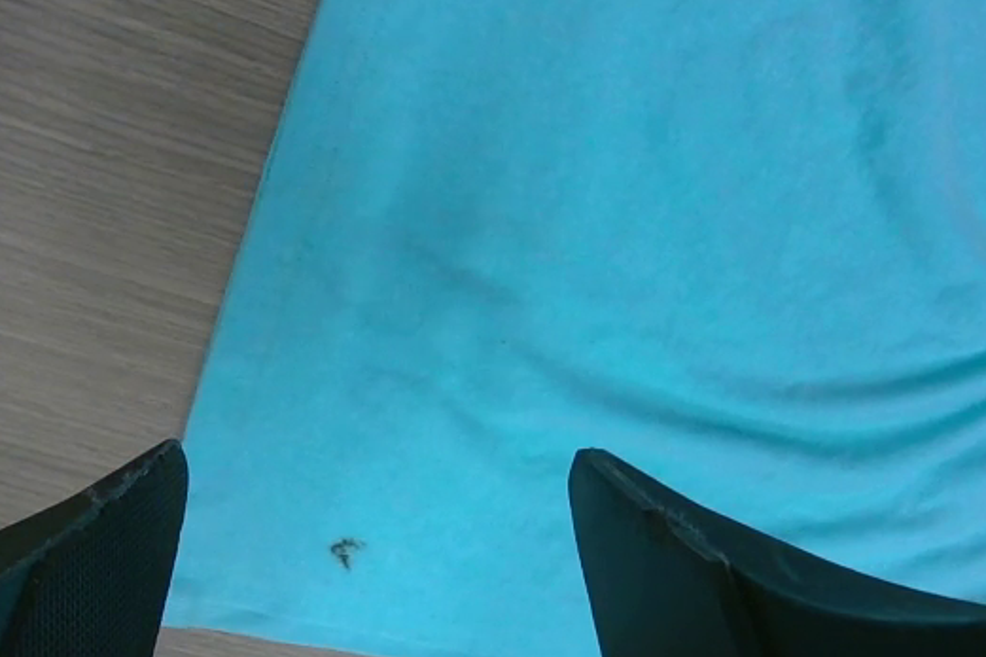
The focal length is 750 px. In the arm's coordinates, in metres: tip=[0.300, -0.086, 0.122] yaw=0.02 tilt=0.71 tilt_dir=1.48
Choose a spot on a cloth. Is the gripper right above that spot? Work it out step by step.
Cloth: pixel (633, 186)
Spot straight below the gripper: (356, 374)
Error right in the picture ≈ 0.093 m
Error up in the picture ≈ 0.063 m
Picture right, in the arm's axes = (cos(yaw), sin(yaw)) = (cos(0.02), sin(0.02)) = (1.000, 0.020)
Picture up, in the arm's axes = (-sin(yaw), cos(yaw)) = (-0.020, 1.000)
Move = error right × picture right + error up × picture up = 0.093 × (1.000, 0.020) + 0.063 × (-0.020, 1.000) = (0.092, 0.065) m
Target = tip + move = (0.300, -0.086) + (0.092, 0.065) = (0.392, -0.021) m
Length of the move = √(0.092² + 0.065²) = 0.113 m
Lined up (within 0.02 m)? 0.113 ≥ 0.02, so no
